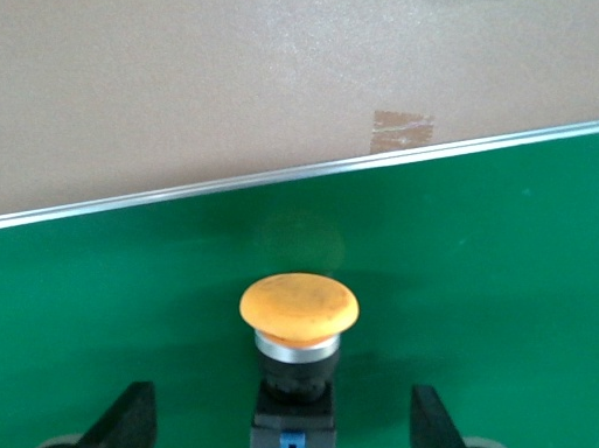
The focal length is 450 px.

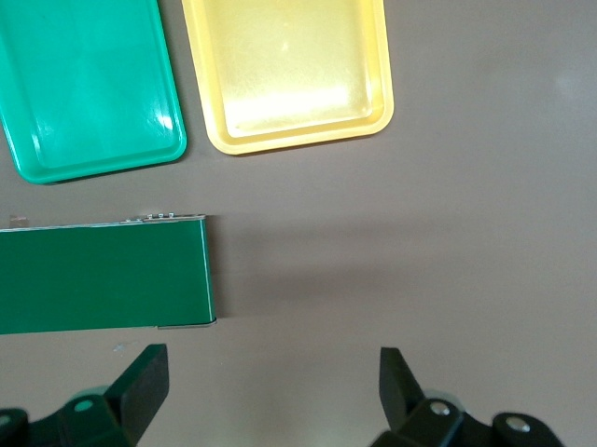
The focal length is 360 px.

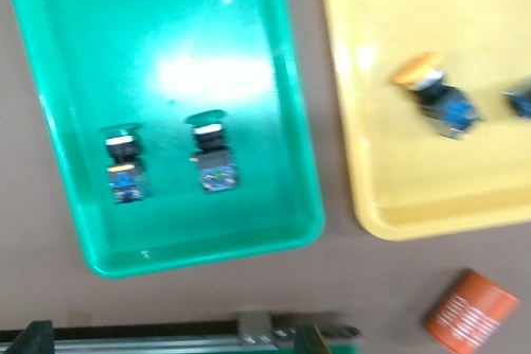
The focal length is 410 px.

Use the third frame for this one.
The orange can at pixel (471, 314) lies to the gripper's right.
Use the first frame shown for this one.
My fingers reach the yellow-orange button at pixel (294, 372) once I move three millimetres right, sixteen millimetres up and fourteen millimetres back.
